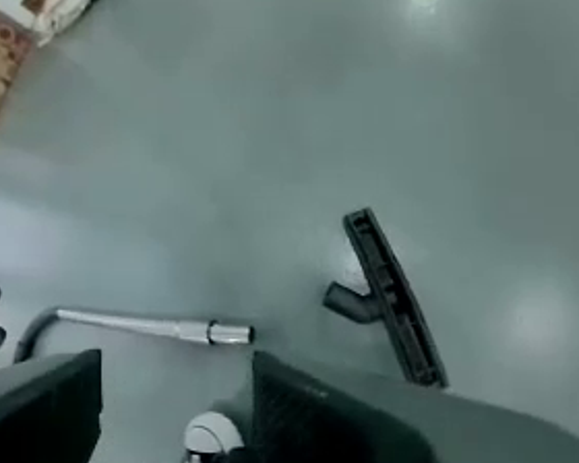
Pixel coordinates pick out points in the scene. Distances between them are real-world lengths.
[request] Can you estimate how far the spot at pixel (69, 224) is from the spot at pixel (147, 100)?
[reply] roughly 40.0 centimetres
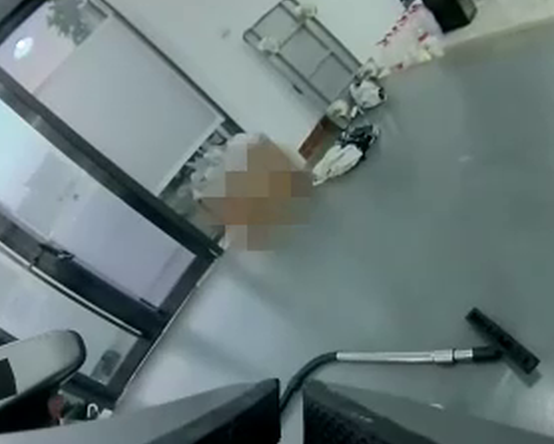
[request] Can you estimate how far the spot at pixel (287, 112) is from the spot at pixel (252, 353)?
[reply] roughly 183.9 centimetres
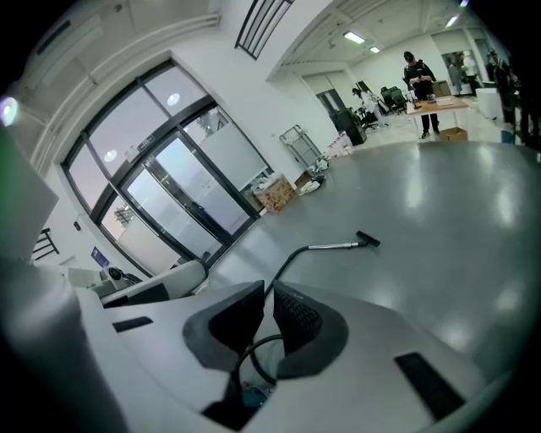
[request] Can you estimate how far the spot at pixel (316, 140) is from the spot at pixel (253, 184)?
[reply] roughly 192.5 centimetres
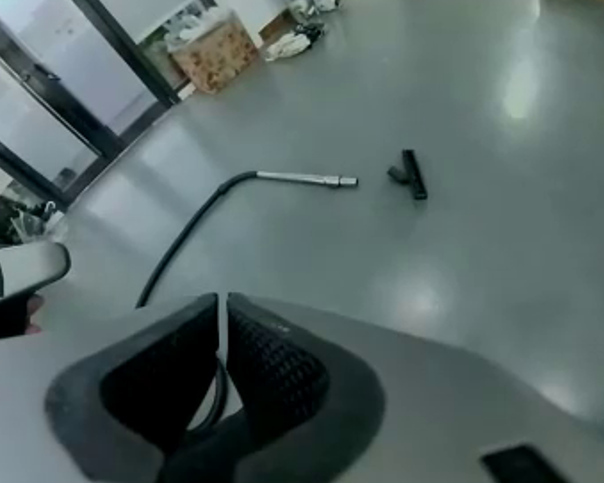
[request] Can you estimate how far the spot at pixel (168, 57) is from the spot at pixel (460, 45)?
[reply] roughly 235.5 centimetres
